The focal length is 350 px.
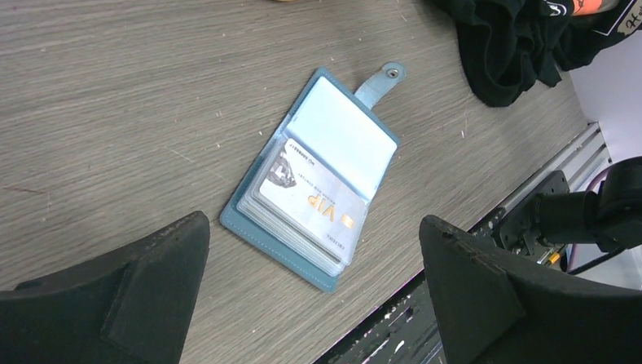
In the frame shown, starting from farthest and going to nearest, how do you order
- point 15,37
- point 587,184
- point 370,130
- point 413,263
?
point 587,184
point 413,263
point 370,130
point 15,37

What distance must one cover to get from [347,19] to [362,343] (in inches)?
11.33

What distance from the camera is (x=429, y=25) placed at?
15.79 inches

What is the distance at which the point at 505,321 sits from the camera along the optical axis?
0.081m

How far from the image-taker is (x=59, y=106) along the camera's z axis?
19.8 cm

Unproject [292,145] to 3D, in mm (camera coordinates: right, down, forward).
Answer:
(-21, -27, 263)

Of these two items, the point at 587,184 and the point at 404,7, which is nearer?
the point at 404,7

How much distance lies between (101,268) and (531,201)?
48.1 centimetres

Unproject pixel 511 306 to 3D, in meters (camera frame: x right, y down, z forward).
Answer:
(0.043, 0.028, 0.079)

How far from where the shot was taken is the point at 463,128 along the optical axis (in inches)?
16.02

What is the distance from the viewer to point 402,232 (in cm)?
33.0

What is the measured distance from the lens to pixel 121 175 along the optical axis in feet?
0.691

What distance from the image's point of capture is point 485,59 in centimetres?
40.3

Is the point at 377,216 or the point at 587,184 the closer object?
the point at 377,216

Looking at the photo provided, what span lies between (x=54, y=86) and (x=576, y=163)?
66.7cm

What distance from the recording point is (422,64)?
0.383 metres

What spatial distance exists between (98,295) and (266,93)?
0.219 meters

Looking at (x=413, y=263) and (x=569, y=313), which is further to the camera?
(x=413, y=263)

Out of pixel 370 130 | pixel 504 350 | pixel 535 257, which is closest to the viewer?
pixel 504 350

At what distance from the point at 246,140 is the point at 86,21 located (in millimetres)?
121

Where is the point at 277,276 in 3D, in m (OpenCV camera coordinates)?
(-0.032, 0.068, 0.256)

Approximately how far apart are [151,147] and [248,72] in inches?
3.61

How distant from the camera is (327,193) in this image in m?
0.270
